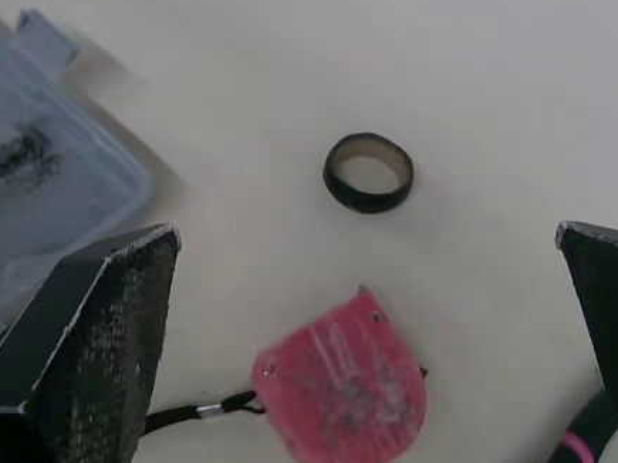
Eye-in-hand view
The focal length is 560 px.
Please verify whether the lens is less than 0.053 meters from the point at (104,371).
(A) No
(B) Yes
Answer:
(A) No
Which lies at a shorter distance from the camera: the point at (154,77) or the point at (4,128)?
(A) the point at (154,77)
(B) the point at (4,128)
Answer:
(B) the point at (4,128)
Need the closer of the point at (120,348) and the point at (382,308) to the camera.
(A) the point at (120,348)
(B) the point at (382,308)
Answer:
(A) the point at (120,348)
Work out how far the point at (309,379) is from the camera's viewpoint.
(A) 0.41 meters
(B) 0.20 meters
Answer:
(B) 0.20 meters
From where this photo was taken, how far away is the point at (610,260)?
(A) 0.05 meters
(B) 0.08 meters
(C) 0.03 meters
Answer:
(B) 0.08 meters
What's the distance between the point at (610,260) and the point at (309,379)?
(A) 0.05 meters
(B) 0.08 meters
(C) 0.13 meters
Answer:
(C) 0.13 meters
